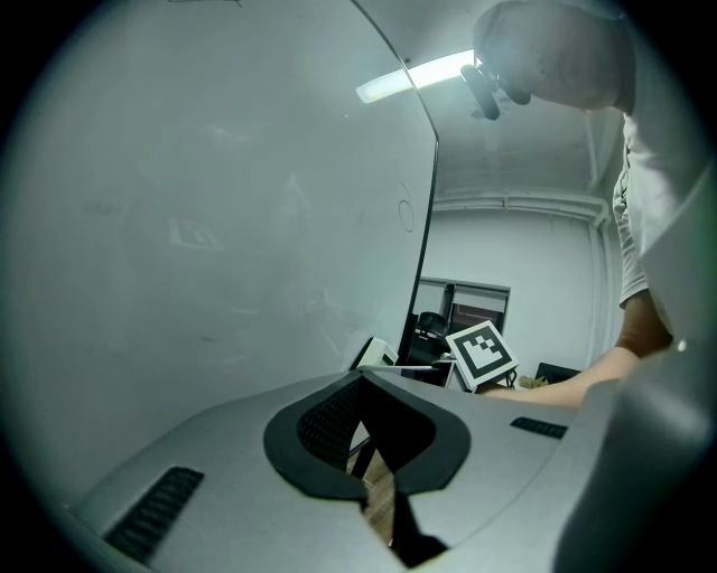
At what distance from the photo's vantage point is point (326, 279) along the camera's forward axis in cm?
17.5

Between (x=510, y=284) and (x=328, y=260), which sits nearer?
(x=328, y=260)

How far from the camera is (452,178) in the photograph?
6.984 feet

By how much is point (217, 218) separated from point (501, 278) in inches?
100.07

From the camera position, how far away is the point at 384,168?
22.5 centimetres

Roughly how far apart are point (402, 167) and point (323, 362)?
340 mm

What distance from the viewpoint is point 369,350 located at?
0.802 ft

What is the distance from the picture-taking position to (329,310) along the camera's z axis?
185 mm

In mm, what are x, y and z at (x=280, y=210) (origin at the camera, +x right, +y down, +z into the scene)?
(-65, -63, 125)

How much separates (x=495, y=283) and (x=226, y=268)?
2.506 metres

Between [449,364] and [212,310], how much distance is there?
8.76 inches

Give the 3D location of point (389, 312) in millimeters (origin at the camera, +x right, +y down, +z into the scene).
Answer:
(52, 46, 296)

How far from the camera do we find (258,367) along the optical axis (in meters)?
0.126

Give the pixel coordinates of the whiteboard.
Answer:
[202,223]

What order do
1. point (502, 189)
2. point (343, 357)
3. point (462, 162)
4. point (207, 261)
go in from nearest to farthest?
point (207, 261) → point (343, 357) → point (502, 189) → point (462, 162)

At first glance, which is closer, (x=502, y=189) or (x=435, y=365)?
(x=435, y=365)

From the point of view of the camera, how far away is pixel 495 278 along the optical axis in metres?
1.832

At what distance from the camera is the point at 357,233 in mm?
202
